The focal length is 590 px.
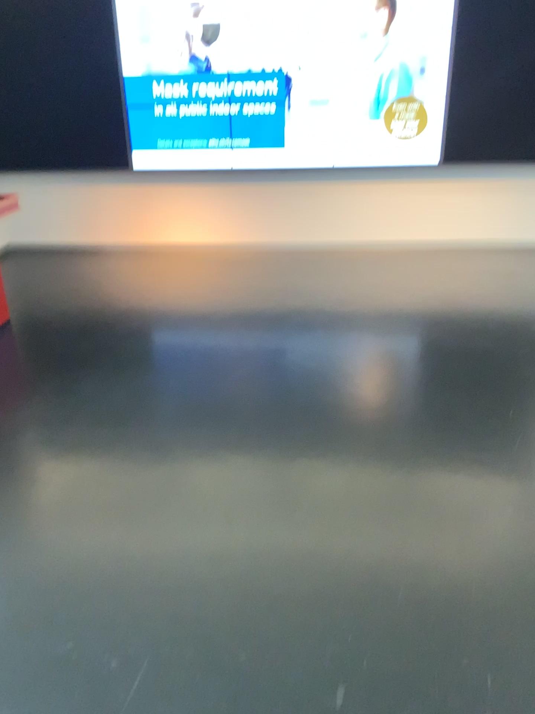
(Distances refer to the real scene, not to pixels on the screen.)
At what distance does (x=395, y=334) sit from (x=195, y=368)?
1.45 m

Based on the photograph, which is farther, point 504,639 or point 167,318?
point 167,318

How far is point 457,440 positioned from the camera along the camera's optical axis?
9.60 feet

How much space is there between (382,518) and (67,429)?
1.66 m

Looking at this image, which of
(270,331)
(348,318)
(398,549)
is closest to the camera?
(398,549)

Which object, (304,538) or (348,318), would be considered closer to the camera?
(304,538)

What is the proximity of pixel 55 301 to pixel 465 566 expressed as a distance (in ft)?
12.6

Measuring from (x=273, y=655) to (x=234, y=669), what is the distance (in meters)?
0.13

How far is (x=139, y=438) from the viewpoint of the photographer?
9.80 ft

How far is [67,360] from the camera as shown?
12.6 feet

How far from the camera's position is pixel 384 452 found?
2.84m

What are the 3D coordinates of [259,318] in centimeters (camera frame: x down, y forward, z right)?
(-24, 449, -5)

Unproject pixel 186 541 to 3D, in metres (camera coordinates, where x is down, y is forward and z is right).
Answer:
(0.75, 2.31, -0.31)

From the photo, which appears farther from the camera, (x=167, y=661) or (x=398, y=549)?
(x=398, y=549)

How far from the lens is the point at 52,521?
2424mm

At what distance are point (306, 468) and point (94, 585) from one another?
1052 millimetres

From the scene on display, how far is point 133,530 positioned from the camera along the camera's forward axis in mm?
2367

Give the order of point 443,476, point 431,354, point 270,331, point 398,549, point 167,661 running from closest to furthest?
point 167,661, point 398,549, point 443,476, point 431,354, point 270,331

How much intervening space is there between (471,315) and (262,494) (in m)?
2.63

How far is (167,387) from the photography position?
3469 mm

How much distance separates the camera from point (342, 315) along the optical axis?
4.62 m

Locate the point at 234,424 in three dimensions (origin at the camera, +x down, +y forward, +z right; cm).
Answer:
(39, 310, -17)

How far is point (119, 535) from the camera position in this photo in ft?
7.68
